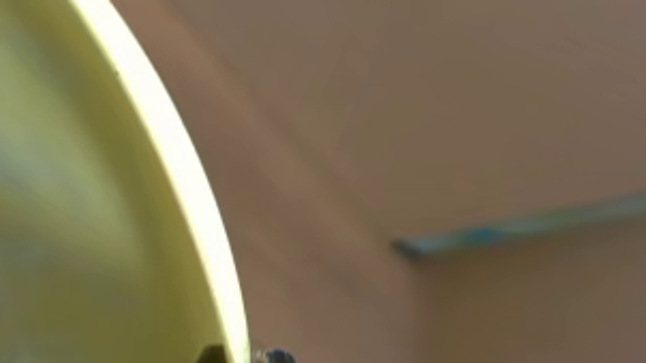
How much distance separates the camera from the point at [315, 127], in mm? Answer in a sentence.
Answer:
The photo places the point at [315, 127] at a depth of 774 millimeters.
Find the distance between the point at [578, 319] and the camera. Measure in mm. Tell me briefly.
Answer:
The depth of the point at [578, 319] is 817 millimeters.
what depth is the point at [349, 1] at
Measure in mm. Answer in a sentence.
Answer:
From the viewpoint of this photo, the point at [349, 1] is 619 millimeters away.
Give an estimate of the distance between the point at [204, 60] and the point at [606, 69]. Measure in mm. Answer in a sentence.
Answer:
The vector from the point at [204, 60] to the point at [606, 69] has a length of 369 millimeters.
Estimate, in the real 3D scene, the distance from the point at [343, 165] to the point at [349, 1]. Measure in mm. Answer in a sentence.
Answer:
The point at [349, 1] lies at a distance from the point at [343, 165] of about 252 millimeters.
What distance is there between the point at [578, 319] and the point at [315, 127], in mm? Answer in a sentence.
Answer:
The 3D distance between the point at [578, 319] and the point at [315, 127] comes to 362 millimeters.
